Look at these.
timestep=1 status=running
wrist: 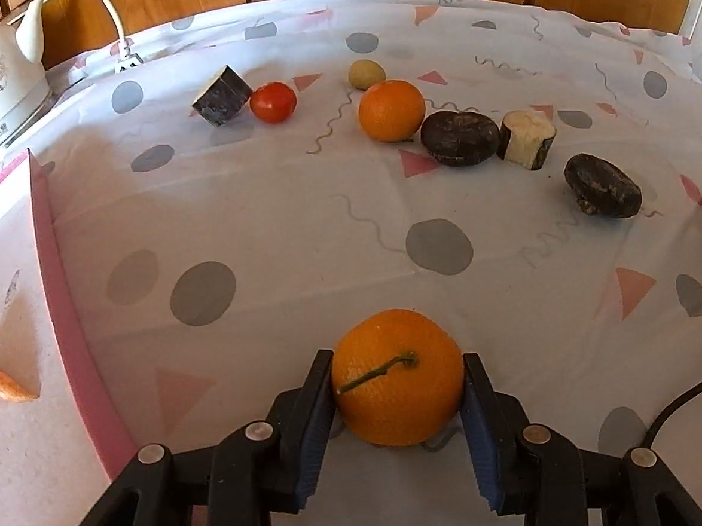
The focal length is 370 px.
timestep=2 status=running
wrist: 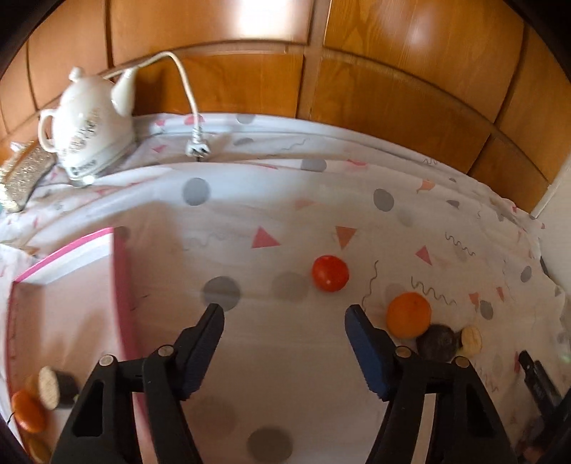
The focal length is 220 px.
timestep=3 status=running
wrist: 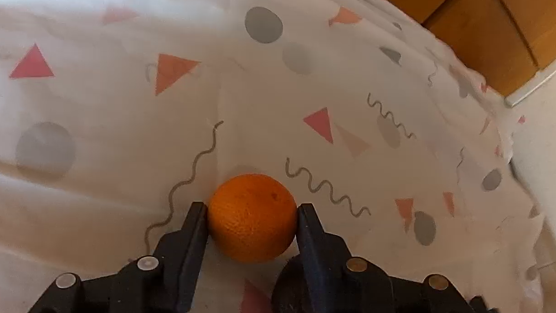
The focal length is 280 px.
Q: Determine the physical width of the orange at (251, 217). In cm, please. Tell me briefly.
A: The true width of the orange at (251, 217) is 3.6 centimetres.
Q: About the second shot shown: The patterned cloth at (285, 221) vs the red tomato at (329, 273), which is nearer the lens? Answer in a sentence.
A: Between the patterned cloth at (285, 221) and the red tomato at (329, 273), the one closer to the camera is the red tomato.
